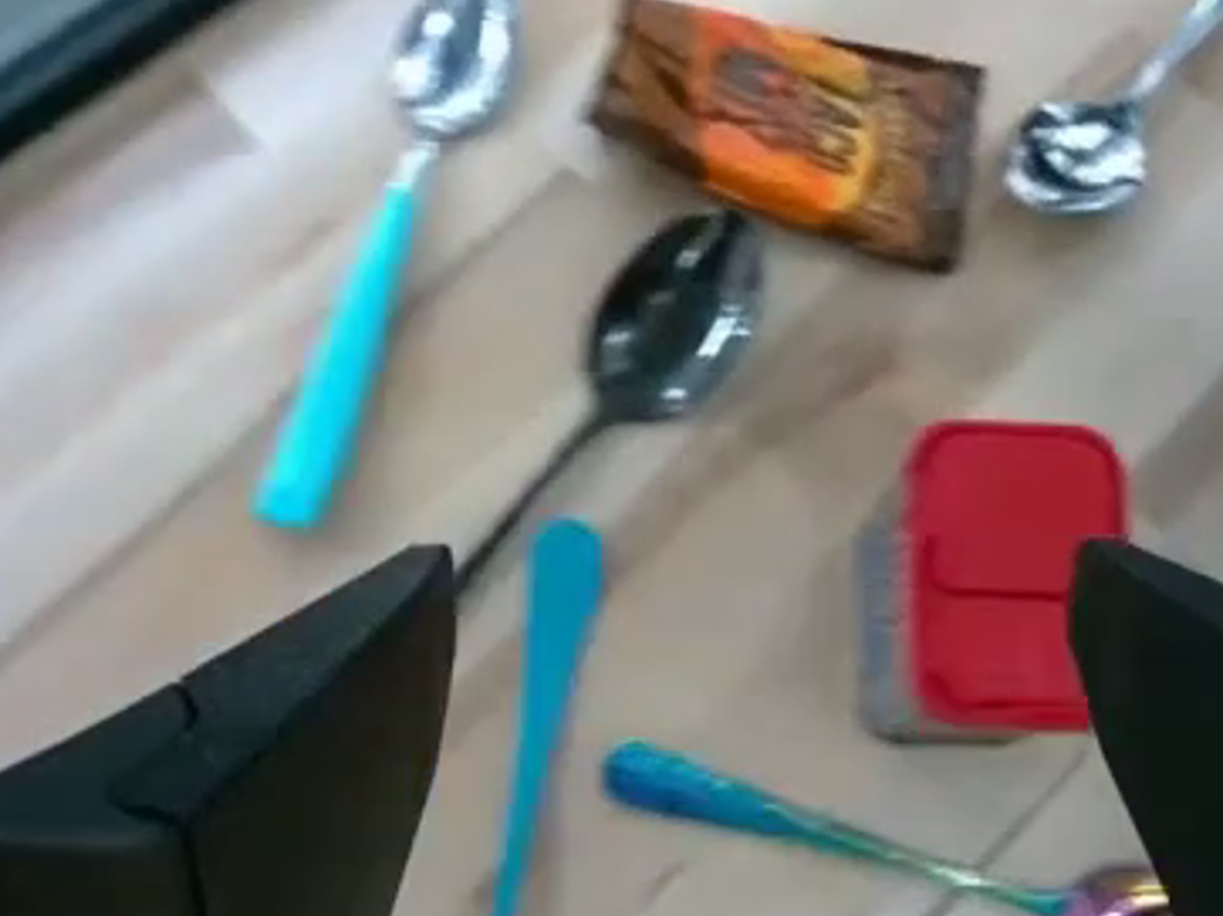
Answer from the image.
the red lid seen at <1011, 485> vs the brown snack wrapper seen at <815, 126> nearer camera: The red lid
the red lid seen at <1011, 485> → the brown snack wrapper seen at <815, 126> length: 6.0 in
